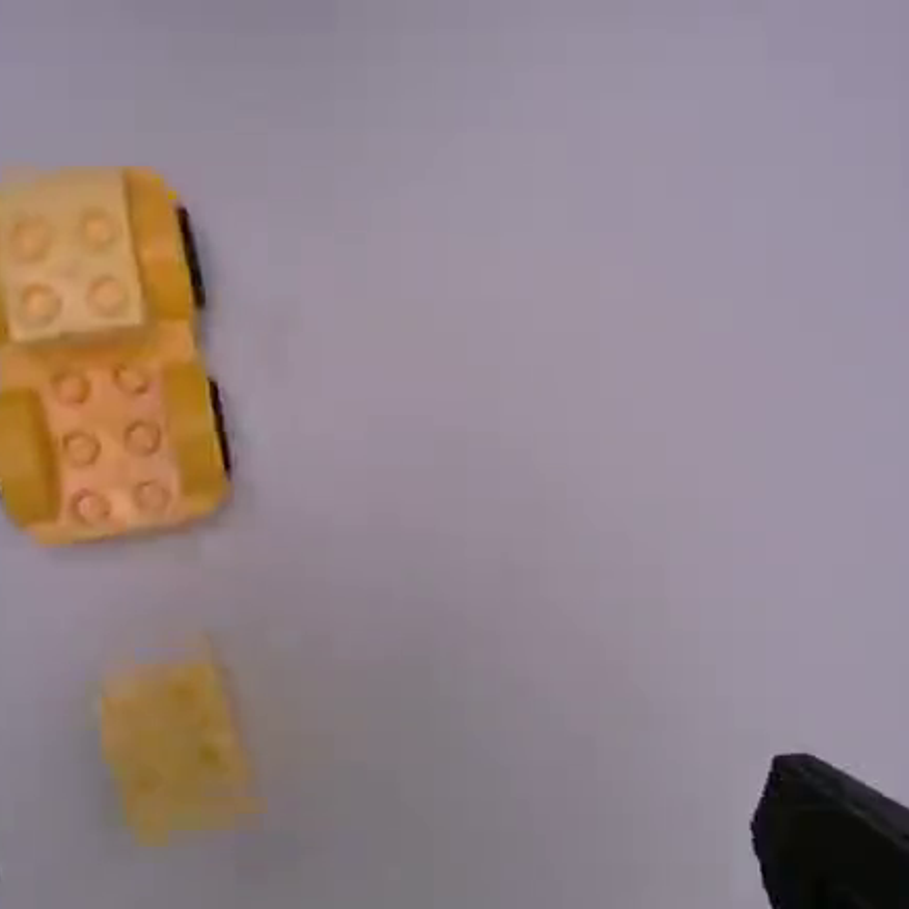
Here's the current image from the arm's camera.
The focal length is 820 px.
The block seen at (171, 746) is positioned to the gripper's left.
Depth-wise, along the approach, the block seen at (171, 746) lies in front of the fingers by 0.090 m.
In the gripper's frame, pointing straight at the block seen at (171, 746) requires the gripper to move down.
